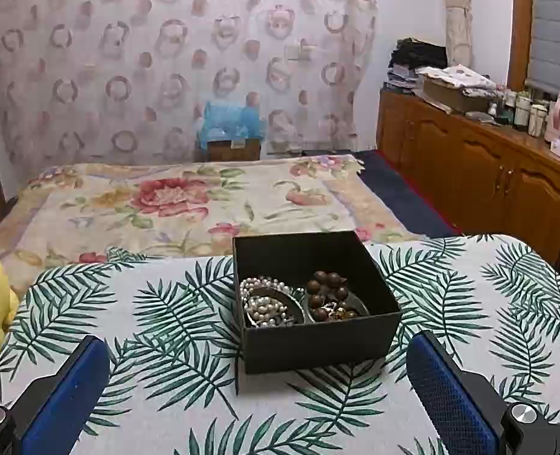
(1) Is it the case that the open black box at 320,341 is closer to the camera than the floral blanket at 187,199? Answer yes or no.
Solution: yes
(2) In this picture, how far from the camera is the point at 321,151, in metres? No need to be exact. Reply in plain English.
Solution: It's about 2.3 meters away.
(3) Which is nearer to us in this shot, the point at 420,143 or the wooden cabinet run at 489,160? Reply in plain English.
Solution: The wooden cabinet run at 489,160, it seems.
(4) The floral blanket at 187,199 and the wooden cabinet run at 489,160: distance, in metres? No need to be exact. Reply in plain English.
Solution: Roughly 1.3 meters.
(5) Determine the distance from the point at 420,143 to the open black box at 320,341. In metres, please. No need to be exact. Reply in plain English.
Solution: Roughly 1.9 meters.
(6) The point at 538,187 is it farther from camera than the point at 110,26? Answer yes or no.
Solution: no
